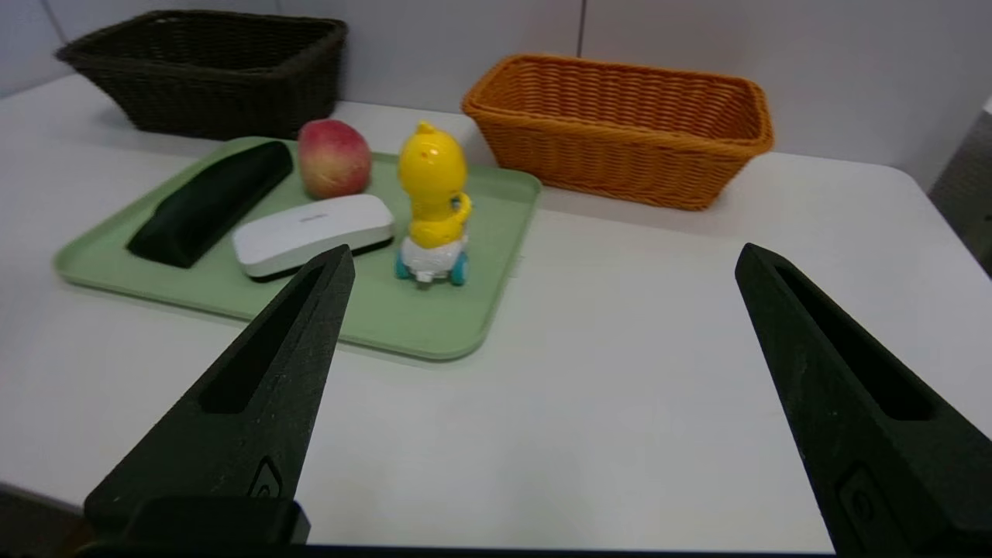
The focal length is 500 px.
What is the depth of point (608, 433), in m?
0.309
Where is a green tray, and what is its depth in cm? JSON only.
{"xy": [415, 320], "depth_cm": 37.9}
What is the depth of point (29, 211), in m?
0.488
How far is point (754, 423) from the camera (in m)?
0.315
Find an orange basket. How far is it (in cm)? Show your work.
Pixel: (642, 134)
Endpoints: (468, 114), (768, 149)
Apparent size = √((768 − 468)² + (149 − 114)²) = 302 px
True size ≈ 26.6 cm
Depth = focal length × true size / apparent size = 500 × 26.6 / 302 = 44.0 cm
